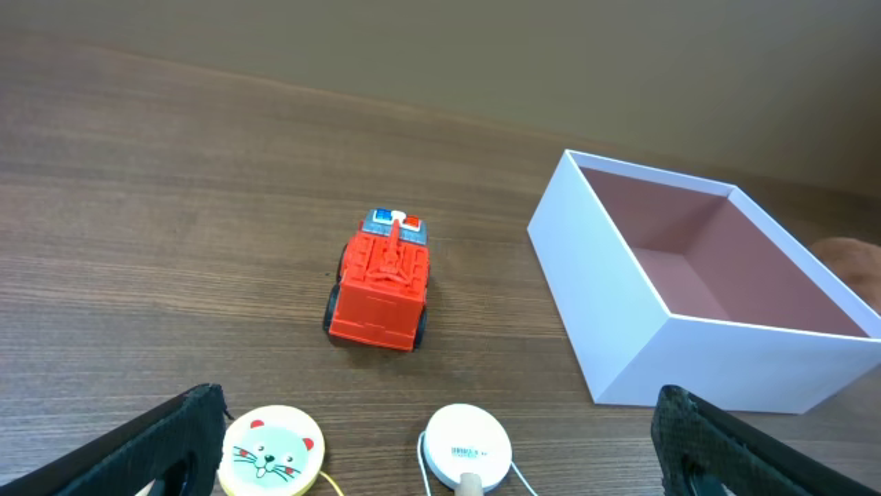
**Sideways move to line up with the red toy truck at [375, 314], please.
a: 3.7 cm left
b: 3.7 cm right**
a: 3.7 cm left

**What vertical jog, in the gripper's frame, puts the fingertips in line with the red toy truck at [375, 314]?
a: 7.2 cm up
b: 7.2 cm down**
b: 7.2 cm down

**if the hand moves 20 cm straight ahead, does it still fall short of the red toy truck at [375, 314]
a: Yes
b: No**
b: No

